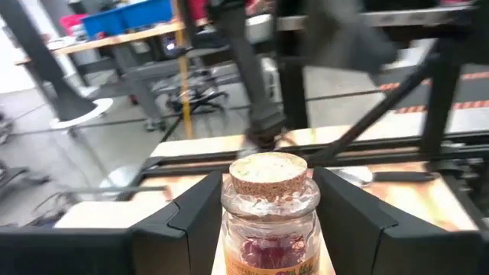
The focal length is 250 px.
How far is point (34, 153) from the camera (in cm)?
292.3
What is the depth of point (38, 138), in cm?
333.1
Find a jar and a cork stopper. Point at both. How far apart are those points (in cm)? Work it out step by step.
Jar: pixel (270, 228), depth ≈ 8.2 cm
Cork stopper: pixel (267, 173), depth ≈ 8.9 cm
Difference across the image ≈ 1.8 cm
Depth difference = 8.9 − 8.2 = 0.7 cm
Distance = √(difference across the image² + depth difference²) = √(1.8² + 0.7²) = 1.9 cm
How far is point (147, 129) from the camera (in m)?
2.864
